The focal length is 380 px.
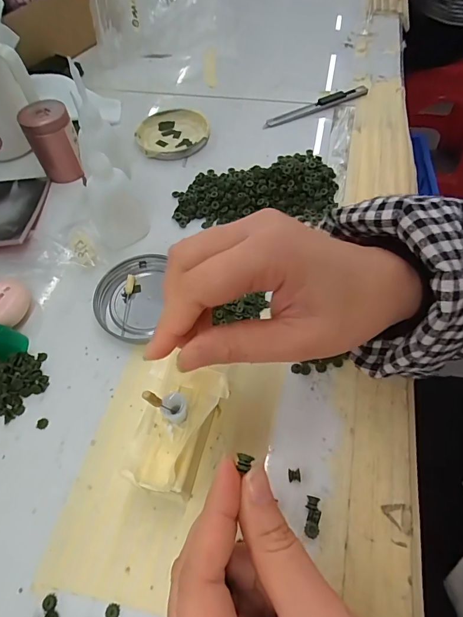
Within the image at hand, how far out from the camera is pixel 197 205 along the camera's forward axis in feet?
1.149

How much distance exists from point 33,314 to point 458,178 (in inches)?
59.94

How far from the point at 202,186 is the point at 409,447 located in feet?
0.912

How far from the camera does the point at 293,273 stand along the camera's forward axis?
0.165 meters

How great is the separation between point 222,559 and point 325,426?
0.125 metres

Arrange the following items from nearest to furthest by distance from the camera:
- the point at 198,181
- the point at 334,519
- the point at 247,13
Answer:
1. the point at 334,519
2. the point at 198,181
3. the point at 247,13

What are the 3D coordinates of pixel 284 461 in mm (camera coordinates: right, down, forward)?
(31, 92, 235)

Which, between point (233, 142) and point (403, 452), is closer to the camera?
point (403, 452)

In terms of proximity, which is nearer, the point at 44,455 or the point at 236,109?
the point at 44,455

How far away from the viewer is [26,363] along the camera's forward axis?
274 mm

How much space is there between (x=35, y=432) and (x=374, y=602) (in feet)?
0.717

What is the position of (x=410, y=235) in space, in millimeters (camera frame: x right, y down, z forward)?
(87, -36, 189)

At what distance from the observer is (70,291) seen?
1.008 feet

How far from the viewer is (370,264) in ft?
0.603

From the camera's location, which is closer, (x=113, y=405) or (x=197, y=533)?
(x=197, y=533)

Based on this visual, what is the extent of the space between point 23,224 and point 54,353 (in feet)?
0.444

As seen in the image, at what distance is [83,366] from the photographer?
27.5 centimetres

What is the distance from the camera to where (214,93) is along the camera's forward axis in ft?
1.520

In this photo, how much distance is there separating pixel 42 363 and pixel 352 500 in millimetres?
226

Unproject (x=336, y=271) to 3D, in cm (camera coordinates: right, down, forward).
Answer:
(4.6, -1.6, 17.0)

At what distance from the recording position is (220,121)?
0.480 metres

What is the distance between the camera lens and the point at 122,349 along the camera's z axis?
0.920ft

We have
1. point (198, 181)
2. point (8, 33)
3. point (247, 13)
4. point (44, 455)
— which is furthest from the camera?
point (247, 13)
